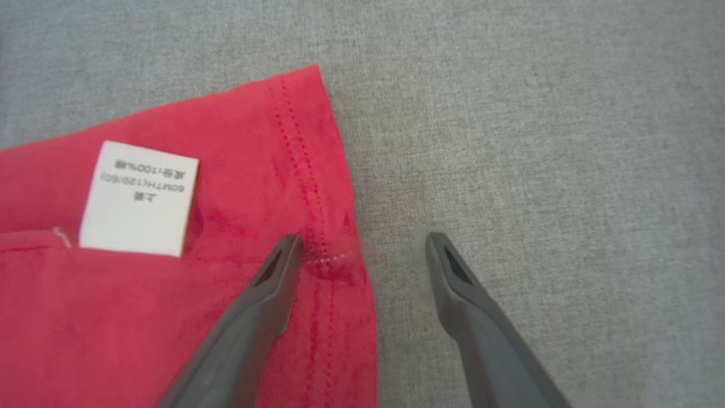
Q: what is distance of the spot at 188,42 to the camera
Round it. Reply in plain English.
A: Looks like 0.13m.
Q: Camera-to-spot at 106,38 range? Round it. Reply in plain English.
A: Approximately 0.13m.
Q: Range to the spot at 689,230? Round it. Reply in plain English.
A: 0.09m or so.
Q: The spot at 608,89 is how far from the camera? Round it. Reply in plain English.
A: Its depth is about 0.11m.
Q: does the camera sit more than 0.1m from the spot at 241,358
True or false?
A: False.
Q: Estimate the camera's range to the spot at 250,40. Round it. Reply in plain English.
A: Depth: 0.12m.
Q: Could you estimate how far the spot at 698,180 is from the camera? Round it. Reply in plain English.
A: It's roughly 0.10m from the lens.
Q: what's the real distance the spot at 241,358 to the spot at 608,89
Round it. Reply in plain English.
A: That's roughly 0.14m.
